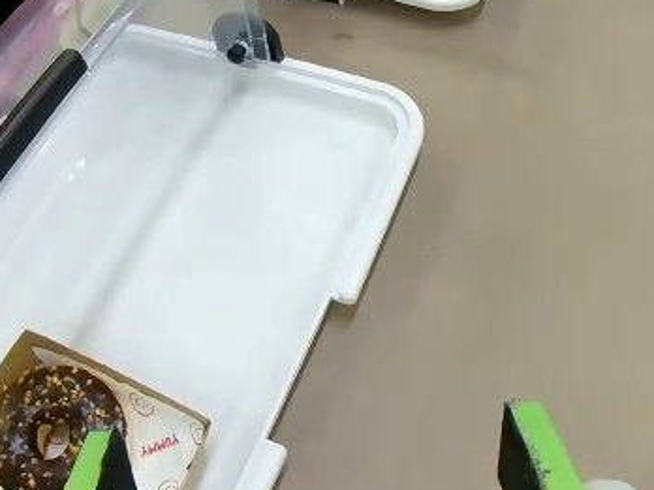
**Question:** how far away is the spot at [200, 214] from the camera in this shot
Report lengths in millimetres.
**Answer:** It's roughly 480 mm from the lens.

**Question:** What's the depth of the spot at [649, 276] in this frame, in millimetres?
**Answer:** Its depth is about 453 mm.

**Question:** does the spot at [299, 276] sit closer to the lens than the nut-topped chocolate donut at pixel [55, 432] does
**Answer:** No

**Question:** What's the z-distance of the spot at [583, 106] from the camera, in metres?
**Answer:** It's about 0.530 m away.

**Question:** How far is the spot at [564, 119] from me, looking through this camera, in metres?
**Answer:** Somewhere near 0.524 m.

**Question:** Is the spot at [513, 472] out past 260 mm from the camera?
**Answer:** No

